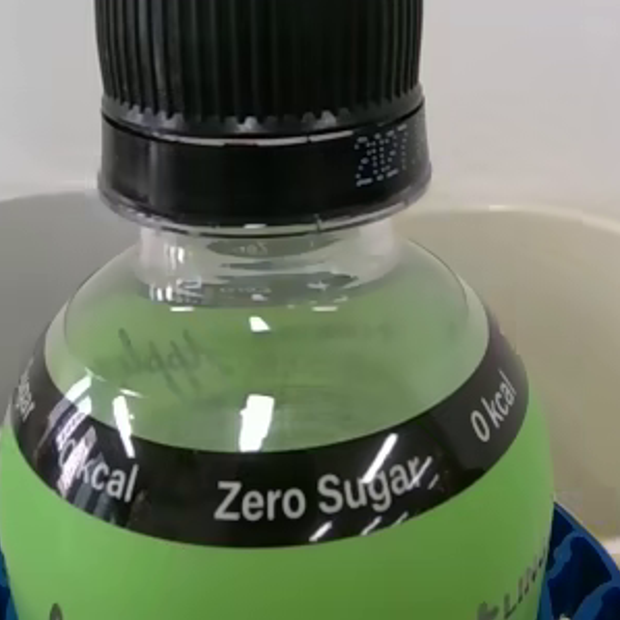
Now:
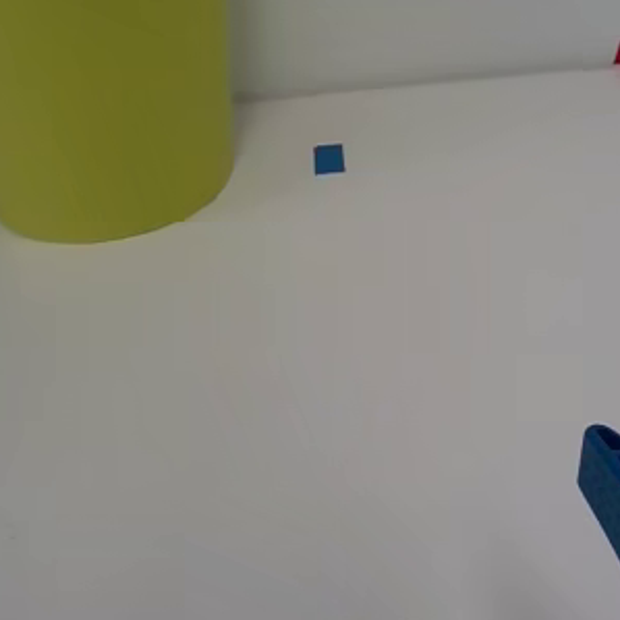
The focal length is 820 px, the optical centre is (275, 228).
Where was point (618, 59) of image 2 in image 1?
out of view
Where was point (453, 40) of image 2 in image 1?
out of view
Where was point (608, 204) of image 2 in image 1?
out of view
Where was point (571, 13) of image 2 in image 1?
out of view
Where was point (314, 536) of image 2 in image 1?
out of view
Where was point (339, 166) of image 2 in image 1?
out of view
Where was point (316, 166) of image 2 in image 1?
out of view
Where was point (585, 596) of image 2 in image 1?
out of view
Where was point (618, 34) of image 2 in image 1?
out of view
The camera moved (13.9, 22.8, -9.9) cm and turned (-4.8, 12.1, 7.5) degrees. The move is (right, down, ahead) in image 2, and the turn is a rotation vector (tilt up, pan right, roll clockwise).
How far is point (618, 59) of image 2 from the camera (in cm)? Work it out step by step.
Match in image 1: out of view, so can't triangulate
Estimated depth ≈ 61.1 cm
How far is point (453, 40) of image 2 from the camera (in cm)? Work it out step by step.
Match in image 1: out of view, so can't triangulate
Estimated depth ≈ 59.8 cm
